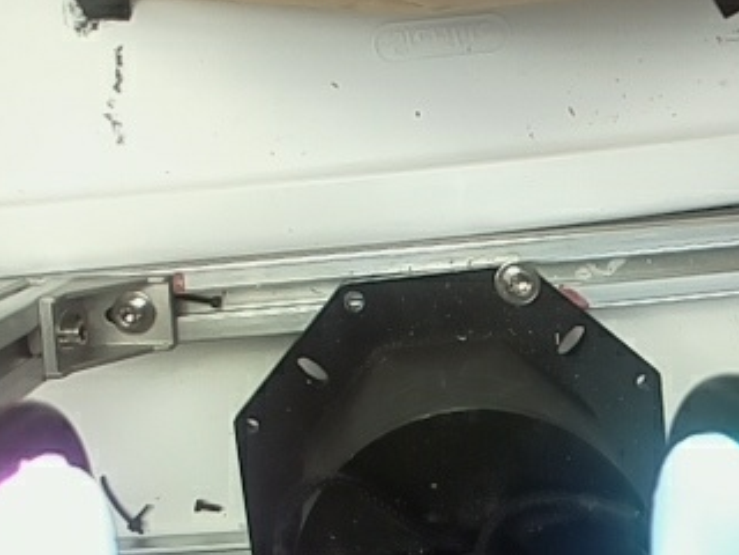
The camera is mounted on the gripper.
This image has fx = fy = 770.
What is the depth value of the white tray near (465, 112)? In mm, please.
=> roughly 265 millimetres
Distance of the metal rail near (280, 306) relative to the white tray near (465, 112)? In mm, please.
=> roughly 95 millimetres
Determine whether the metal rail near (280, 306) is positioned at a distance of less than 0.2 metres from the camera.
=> no
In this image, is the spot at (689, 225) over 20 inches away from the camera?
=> no
